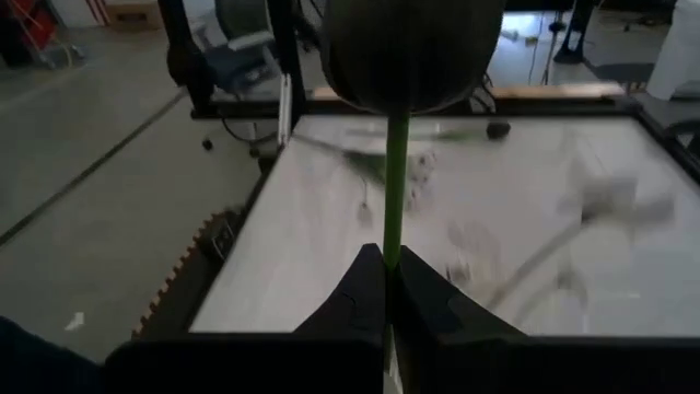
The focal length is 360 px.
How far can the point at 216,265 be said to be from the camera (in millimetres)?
504

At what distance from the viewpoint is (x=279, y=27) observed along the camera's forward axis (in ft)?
2.363

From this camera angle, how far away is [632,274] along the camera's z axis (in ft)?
1.478

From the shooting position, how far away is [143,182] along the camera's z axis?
2.182 m

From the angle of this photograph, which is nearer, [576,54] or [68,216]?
[68,216]

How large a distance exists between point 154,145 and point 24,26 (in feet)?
8.869

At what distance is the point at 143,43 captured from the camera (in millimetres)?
4543

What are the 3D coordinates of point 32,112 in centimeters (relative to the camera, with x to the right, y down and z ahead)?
(-283.6, -76.7, 311.0)

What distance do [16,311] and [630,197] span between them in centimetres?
215.2

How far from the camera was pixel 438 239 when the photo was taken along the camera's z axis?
1.706 feet

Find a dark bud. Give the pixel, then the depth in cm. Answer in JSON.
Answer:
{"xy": [410, 49], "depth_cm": 6.9}

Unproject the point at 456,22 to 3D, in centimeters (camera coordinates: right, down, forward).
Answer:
(1.9, -3.3, 6.7)

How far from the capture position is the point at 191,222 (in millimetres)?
1863

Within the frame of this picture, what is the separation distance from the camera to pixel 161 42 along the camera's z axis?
4.526m

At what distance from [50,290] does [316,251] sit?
67.40 inches

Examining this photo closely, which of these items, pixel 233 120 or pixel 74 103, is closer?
pixel 233 120

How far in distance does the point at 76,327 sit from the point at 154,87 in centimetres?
265.5

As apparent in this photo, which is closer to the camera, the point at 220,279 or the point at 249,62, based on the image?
the point at 220,279
